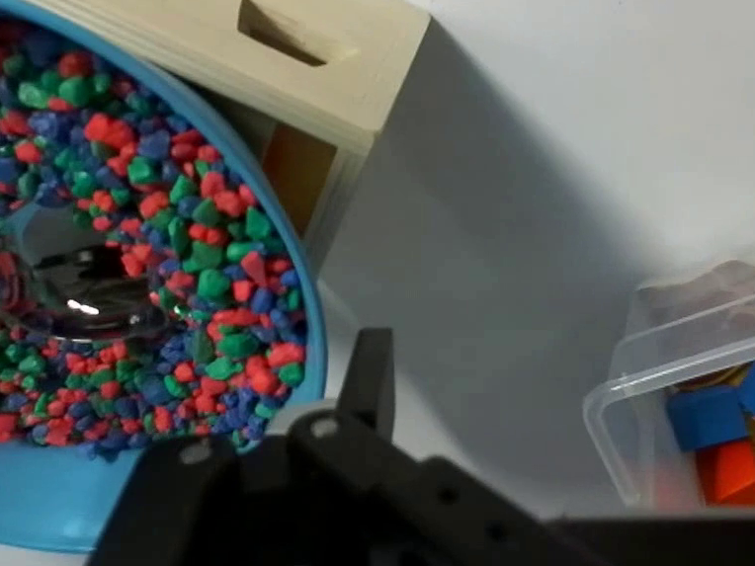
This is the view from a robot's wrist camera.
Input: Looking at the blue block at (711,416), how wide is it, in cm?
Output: 3.6 cm, roughly.
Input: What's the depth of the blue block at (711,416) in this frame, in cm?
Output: Somewhere near 38.2 cm.
